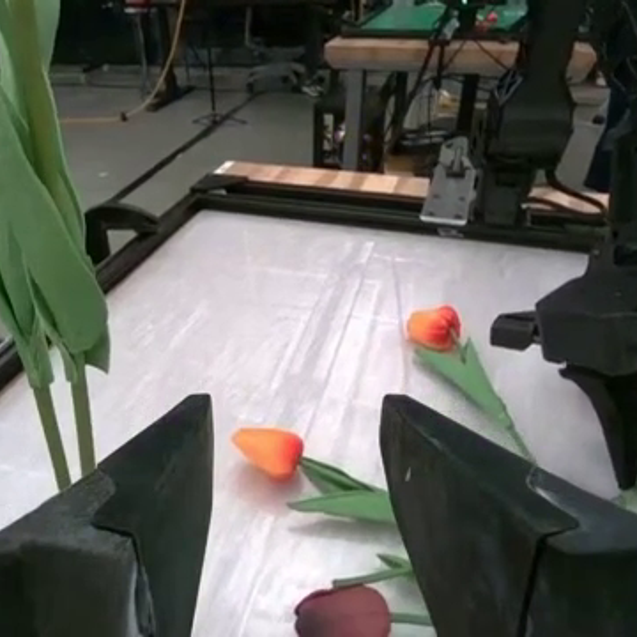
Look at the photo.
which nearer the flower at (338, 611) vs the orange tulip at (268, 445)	The flower.
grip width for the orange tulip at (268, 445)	3.7 centimetres.
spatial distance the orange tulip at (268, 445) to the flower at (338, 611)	11.4 centimetres.
